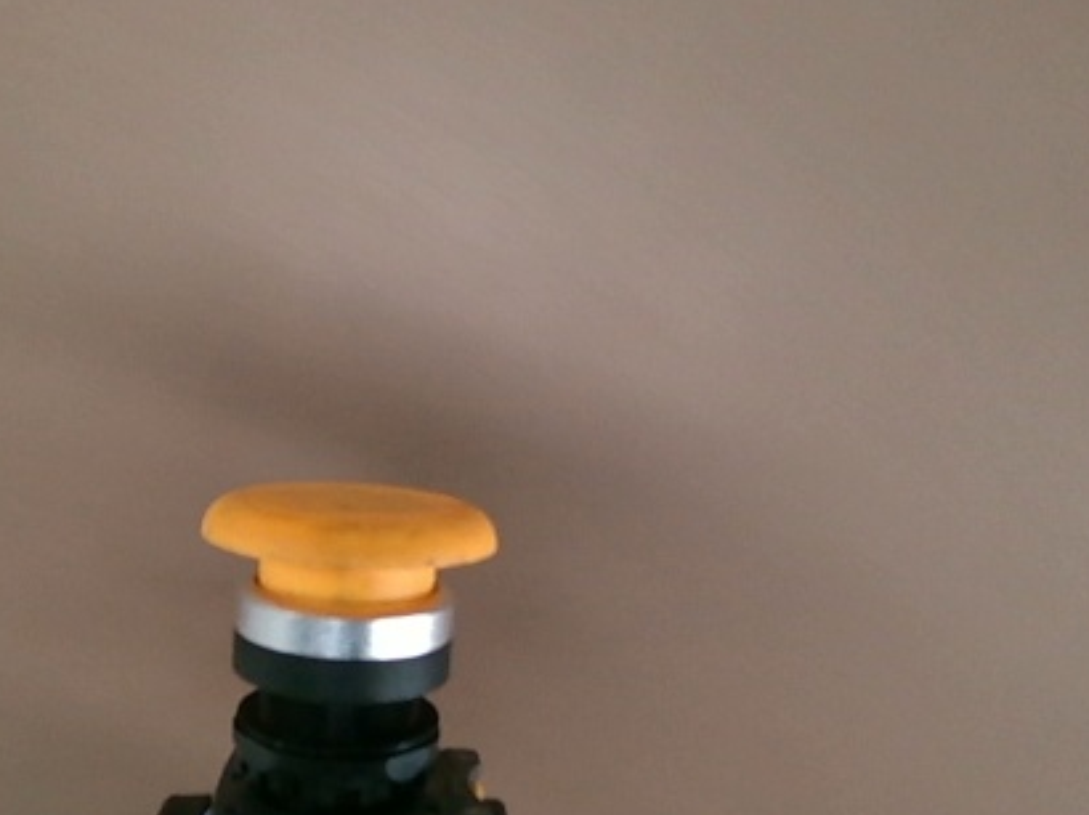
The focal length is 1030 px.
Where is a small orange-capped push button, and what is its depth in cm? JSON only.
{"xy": [338, 548], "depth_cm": 13.7}
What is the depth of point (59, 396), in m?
0.36
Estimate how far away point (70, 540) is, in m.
0.38
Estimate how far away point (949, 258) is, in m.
0.34
